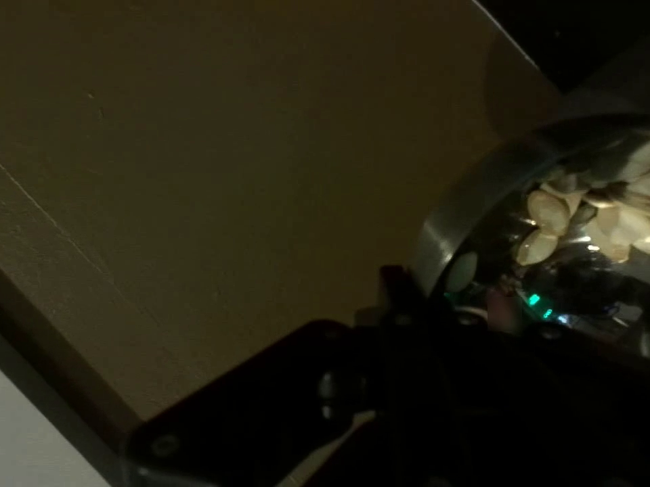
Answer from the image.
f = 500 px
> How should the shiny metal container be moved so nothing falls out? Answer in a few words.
Keep it level and move slowly.
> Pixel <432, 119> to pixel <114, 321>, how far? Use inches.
13.7 inches
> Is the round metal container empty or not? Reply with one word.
Not-empty
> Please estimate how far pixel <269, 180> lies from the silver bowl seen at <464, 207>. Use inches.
13.0 inches
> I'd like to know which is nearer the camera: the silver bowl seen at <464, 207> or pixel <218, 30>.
The silver bowl seen at <464, 207>
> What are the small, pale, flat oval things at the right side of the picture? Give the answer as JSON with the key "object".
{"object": "seeds"}
